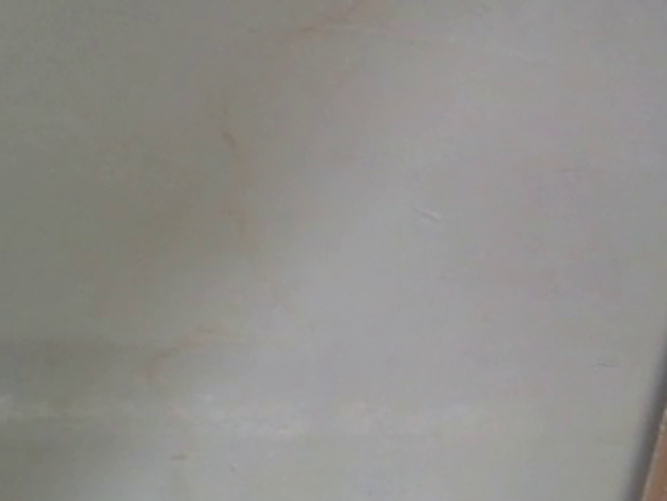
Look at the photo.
**Question:** I'm trying to tell which is farther from the camera, point (207, 118) or point (661, 497).
**Answer:** point (661, 497)

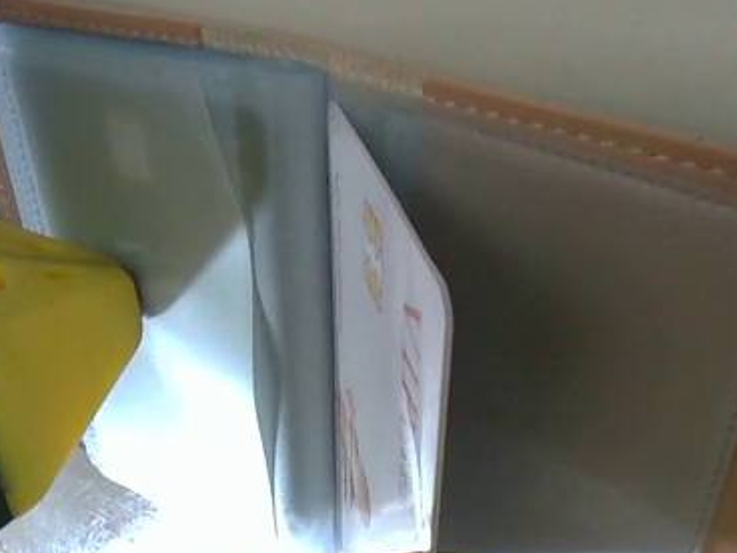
**Question:** I'm trying to tell which is farther from the camera, point (539, 387) or point (87, 543).
**Answer:** point (87, 543)

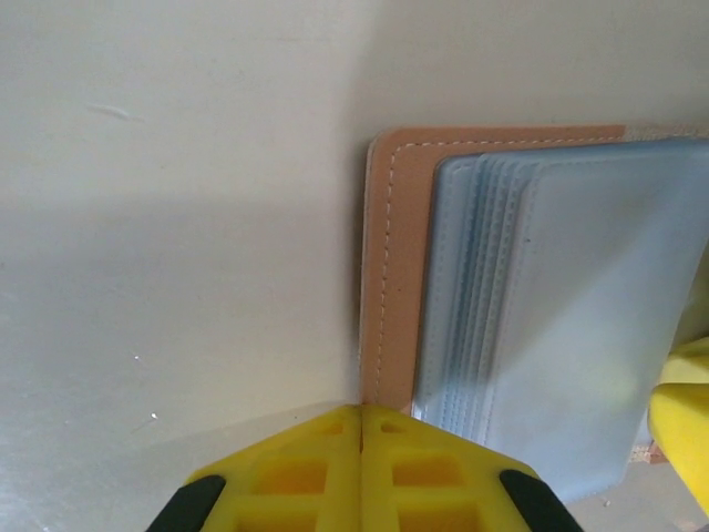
**Question:** I'm trying to tell which is farther from the camera, point (641, 258) or point (639, 513).
**Answer:** point (639, 513)

